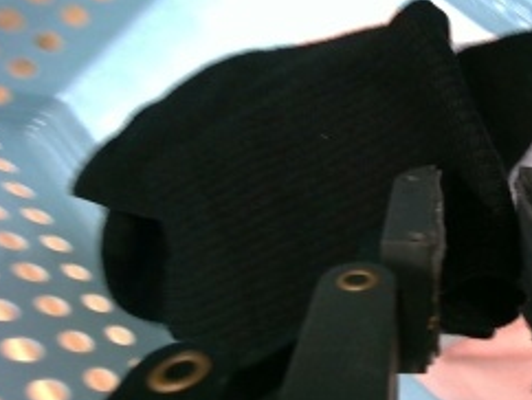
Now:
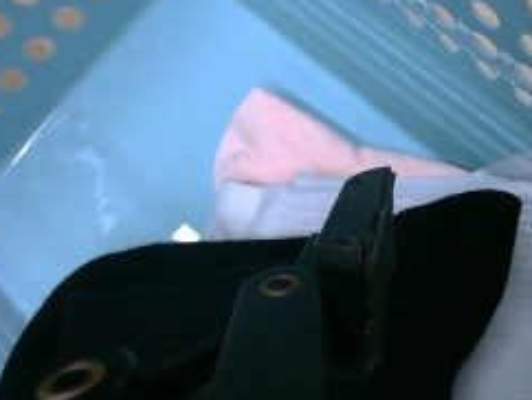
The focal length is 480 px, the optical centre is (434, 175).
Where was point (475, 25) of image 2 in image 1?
out of view
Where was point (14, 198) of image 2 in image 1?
[115, 74]
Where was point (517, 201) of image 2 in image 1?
out of view
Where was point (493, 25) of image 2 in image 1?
out of view
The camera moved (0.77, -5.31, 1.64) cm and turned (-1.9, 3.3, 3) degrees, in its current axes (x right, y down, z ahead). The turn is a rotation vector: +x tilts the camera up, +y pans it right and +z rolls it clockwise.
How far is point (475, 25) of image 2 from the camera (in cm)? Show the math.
Match in image 1: out of view, so can't triangulate
Depth ≈ 12.6 cm
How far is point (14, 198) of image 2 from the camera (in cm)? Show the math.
Match in image 1: (115, 74)
Lens distortion: small
With the camera's turn undone = (115, 74) rotated by (1.9, -3.3, -3) degrees = (65, 71)
Parallax in y = 71 - 198 = -127 px
Pixels from centre = 71 - 175 = -104 px
Depth = (focal length * move down - pixels from centre * move ahead) / parallax = (480 * (-5.31) - (-104) * 1.64) / (-127) = (-2548.8 - (-170.56)) / (-127) = -2378.24 / (-127) = 18.7 cm
